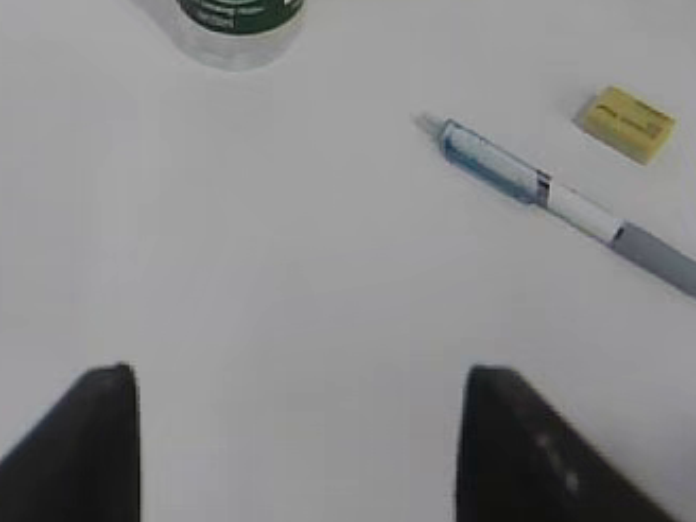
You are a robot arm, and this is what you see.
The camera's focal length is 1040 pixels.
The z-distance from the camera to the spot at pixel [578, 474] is 3.8in.
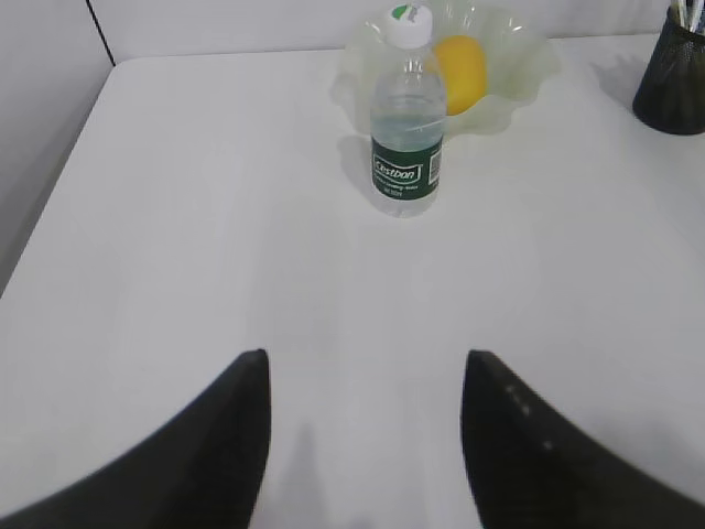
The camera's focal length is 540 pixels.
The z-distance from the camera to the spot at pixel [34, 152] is 22.6in.
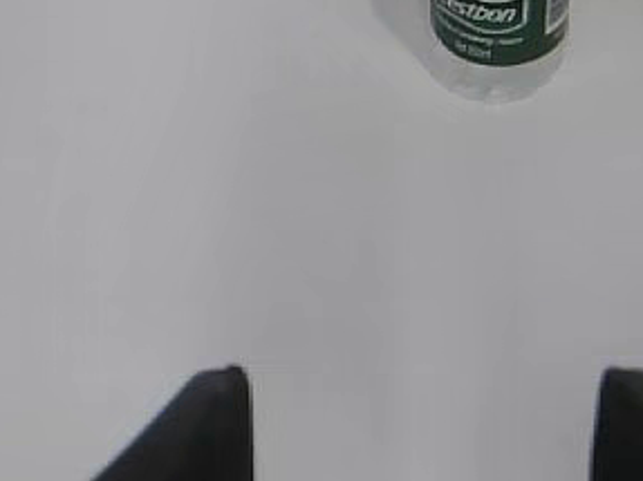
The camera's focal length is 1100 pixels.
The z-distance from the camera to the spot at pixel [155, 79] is 19.6in.
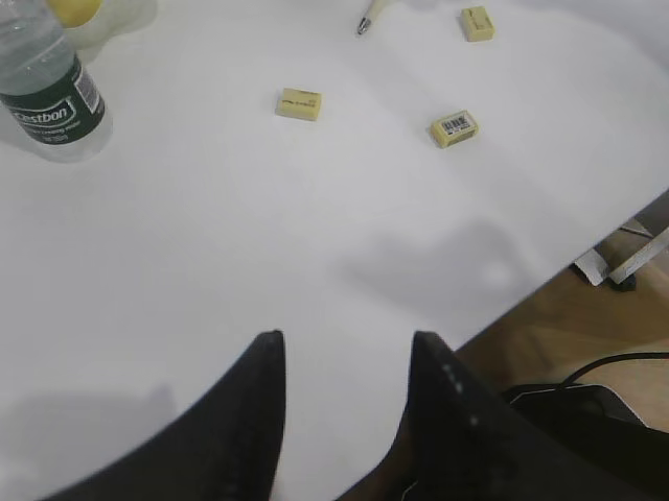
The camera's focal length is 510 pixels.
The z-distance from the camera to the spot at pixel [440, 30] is 18.6in.
